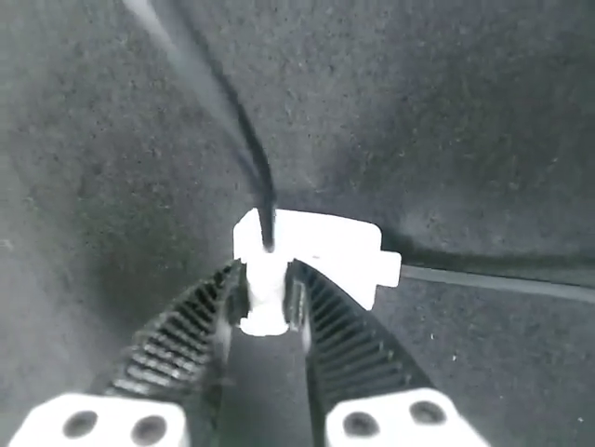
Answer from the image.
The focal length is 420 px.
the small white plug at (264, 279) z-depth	12.4 centimetres
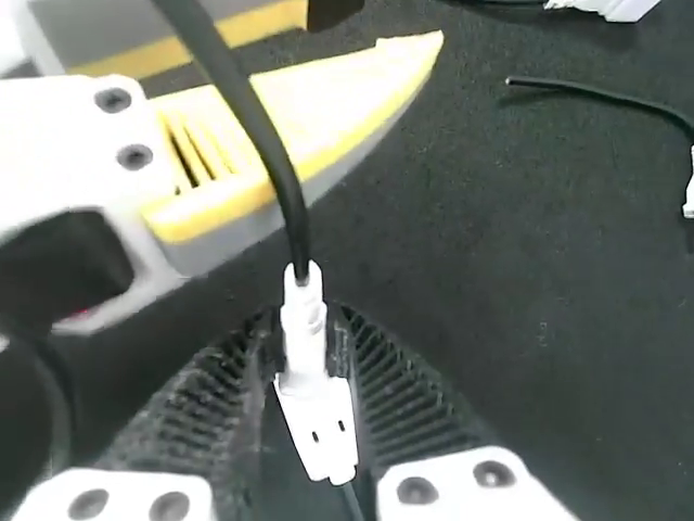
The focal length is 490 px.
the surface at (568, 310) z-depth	24.6 centimetres
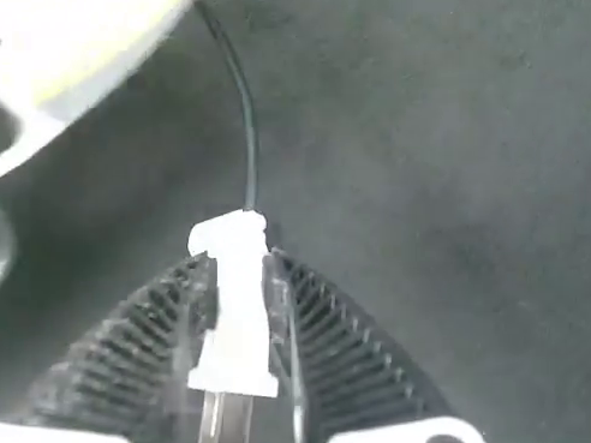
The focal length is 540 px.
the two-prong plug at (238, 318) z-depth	12.5 centimetres
